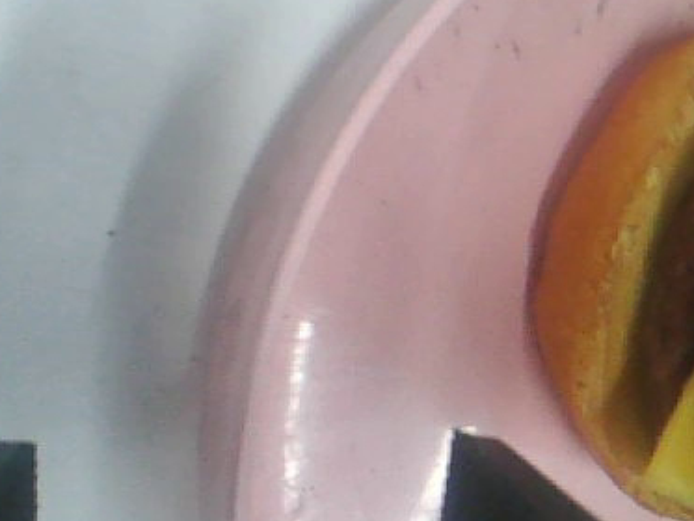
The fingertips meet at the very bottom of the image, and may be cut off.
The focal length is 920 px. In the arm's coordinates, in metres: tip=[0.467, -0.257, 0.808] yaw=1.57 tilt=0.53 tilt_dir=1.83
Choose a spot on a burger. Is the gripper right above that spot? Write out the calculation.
Burger: pixel (689, 283)
Where the gripper would land: (98, 387)
Error right in the picture ≈ 0.095 m
Error up in the picture ≈ 0.017 m
Picture right, in the arm's axes = (cos(yaw), sin(yaw)) = (cos(1.57), sin(1.57)) = (0.001, 1.000)
Picture up, in the arm's axes = (-sin(yaw), cos(yaw)) = (-1.000, 0.001)
Move = error right × picture right + error up × picture up = 0.095 × (0.001, 1.000) + 0.017 × (-1.000, 0.001) = (-0.017, 0.095) m
New position = tip + move = (0.467, -0.257) + (-0.017, 0.095) = (0.450, -0.162) m
Distance to move = √((-0.017)² + 0.095²) = 0.097 m
Lined up (within 0.02 m)? 0.097 ≥ 0.02, so no
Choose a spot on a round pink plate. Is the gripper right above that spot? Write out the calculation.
Round pink plate: pixel (389, 412)
Where the gripper would land: (98, 387)
Error right in the picture ≈ 0.060 m
Error up in the picture ≈ -0.015 m
Picture right, in the arm's axes = (cos(yaw), sin(yaw)) = (cos(1.57), sin(1.57)) = (0.001, 1.000)
Picture up, in the arm's axes = (-sin(yaw), cos(yaw)) = (-1.000, 0.001)
Move = error right × picture right + error up × picture up = 0.060 × (0.001, 1.000) + (-0.015) × (-1.000, 0.001) = (0.015, 0.060) m
New position = tip + move = (0.467, -0.257) + (0.015, 0.060) = (0.482, -0.197) m
Distance to move = √(0.015² + 0.060²) = 0.062 m
Lined up (within 0.02 m)? 0.062 ≥ 0.02, so no
